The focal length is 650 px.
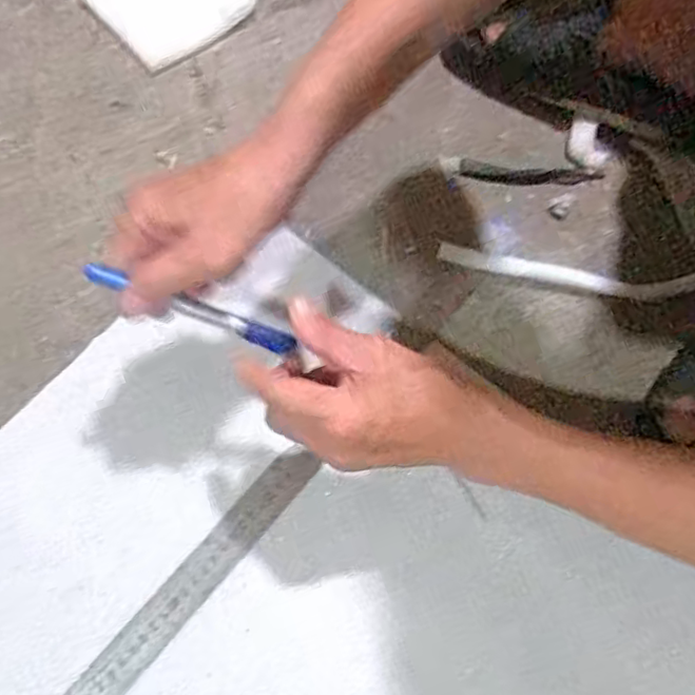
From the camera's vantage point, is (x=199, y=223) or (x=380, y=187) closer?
(x=199, y=223)

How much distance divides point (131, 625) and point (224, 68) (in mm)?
485

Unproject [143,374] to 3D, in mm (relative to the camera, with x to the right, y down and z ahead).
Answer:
(-156, 21, 485)

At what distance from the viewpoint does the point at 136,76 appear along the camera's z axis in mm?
591

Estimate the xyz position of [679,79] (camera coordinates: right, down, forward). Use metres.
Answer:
(0.278, -0.224, 0.585)

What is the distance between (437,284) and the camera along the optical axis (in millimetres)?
540

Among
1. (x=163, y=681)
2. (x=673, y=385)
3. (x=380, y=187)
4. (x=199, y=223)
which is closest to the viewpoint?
(x=199, y=223)

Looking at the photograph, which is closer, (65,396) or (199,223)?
(199,223)

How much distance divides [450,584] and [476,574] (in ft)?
0.065

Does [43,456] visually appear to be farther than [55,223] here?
No

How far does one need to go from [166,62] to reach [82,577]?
454 millimetres

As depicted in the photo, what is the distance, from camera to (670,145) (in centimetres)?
59.7

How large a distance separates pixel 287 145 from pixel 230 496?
249 mm

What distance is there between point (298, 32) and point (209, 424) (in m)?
0.393

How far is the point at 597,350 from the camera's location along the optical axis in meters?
0.534

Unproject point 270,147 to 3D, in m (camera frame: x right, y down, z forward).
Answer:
(-0.041, -0.105, 0.345)

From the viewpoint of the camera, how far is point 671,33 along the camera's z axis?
575 mm

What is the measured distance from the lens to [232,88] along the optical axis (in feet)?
1.963

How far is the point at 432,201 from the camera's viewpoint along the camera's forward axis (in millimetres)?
573

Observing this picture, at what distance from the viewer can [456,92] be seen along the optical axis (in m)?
0.610

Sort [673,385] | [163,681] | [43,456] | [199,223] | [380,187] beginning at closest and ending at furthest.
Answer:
1. [199,223]
2. [163,681]
3. [43,456]
4. [673,385]
5. [380,187]

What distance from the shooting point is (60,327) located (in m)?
0.502

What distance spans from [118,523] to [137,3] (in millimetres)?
481
